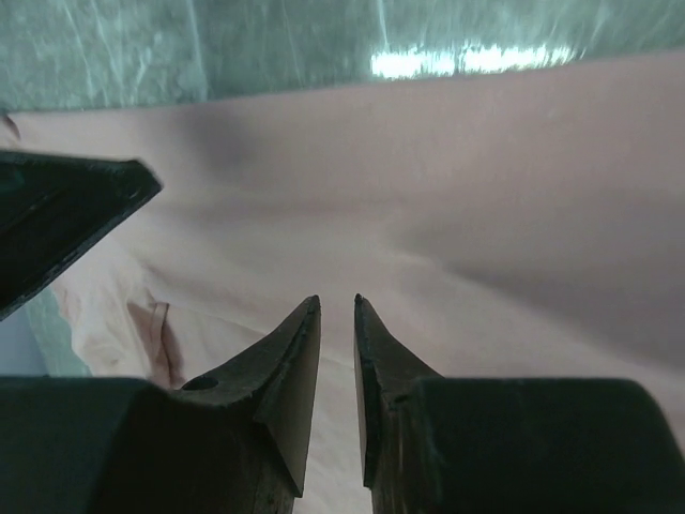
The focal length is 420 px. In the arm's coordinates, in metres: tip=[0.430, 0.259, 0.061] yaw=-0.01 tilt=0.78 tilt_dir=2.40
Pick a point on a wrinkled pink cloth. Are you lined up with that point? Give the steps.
Wrinkled pink cloth: pixel (503, 211)
Spot straight below the gripper: (396, 269)
Error right in the image ≈ 0.041 m
Error up in the image ≈ 0.032 m
Image right, in the arm's axes = (cos(yaw), sin(yaw)) = (cos(-0.01), sin(-0.01)) = (1.000, -0.010)
Image up, in the arm's axes = (-sin(yaw), cos(yaw)) = (0.010, 1.000)
Move = error right · image right + error up · image up = 0.041 · (1.000, -0.010) + 0.032 · (0.010, 1.000) = (0.041, 0.032) m
New position = tip + move = (0.430, 0.259) + (0.041, 0.032) = (0.471, 0.291) m
Length of the move = √(0.041² + 0.032²) = 0.052 m
Lined up (within 0.02 m)? 0.052 ≥ 0.02, so no
